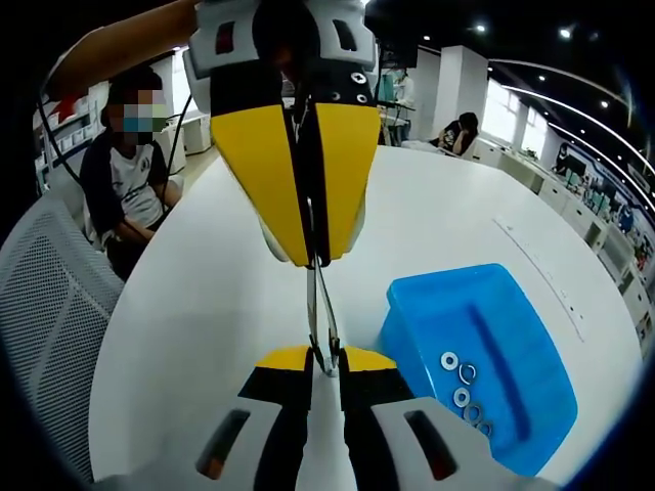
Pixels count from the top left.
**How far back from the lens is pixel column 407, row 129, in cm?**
About 214 centimetres from the camera.

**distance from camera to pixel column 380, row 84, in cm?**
Roughly 139 centimetres.

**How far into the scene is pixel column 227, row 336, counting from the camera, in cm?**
15 centimetres or so.

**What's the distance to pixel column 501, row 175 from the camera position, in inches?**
Its depth is about 26 inches.

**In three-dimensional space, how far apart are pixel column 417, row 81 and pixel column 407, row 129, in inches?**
Just about 89 inches.

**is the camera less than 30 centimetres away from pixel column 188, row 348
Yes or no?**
yes

